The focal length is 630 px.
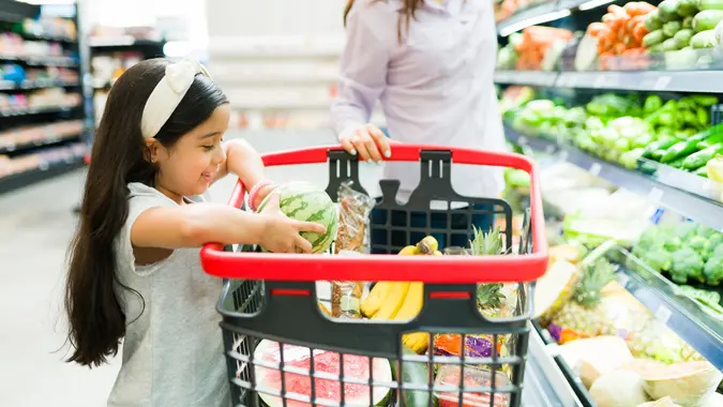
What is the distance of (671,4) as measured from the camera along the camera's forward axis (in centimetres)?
242

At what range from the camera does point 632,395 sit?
1728 millimetres

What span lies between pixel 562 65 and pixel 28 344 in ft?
10.3

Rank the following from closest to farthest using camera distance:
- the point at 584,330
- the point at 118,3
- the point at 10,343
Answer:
the point at 584,330 < the point at 10,343 < the point at 118,3

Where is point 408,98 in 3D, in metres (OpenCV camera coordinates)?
(0.14, -0.32, 1.90)

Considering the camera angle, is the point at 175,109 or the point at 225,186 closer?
the point at 175,109

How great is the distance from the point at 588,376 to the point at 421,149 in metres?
0.99

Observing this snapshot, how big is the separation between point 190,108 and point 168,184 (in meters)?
0.17

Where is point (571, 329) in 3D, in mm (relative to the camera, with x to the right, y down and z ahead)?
(736, 441, 2197)

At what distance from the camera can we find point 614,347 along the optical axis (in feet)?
6.61

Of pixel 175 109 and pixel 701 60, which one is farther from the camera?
pixel 701 60

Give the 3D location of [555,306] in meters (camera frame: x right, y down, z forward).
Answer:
(0.70, 0.37, 2.25)

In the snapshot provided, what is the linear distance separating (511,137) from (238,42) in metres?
3.55

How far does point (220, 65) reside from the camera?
7.00m

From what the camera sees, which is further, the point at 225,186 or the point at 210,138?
the point at 225,186

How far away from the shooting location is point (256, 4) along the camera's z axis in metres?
6.93

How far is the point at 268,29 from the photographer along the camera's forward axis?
23.0ft

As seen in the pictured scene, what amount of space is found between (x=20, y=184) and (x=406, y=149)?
789 cm

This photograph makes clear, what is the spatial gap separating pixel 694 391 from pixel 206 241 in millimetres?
1415

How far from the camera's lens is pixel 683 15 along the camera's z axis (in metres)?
2.38

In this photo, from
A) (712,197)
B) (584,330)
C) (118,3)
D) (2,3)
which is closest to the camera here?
(712,197)

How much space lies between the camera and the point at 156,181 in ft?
4.07

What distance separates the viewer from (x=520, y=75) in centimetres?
419
